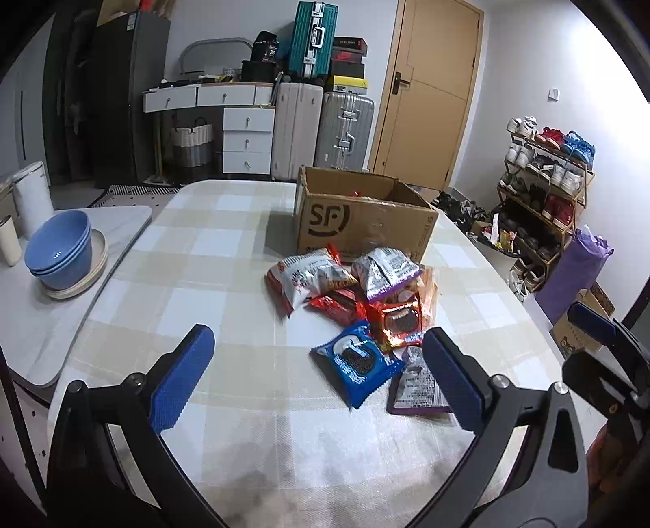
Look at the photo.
depth margin the checked bench at pixel (211,259) over the blue cookie pack at pixel (357,363) (mm): 127
the spot at (305,286) vs the spot at (145,102) closest: spot at (305,286)
distance from the checked bench at pixel (211,259) to the spot at (289,143) (mm): 1415
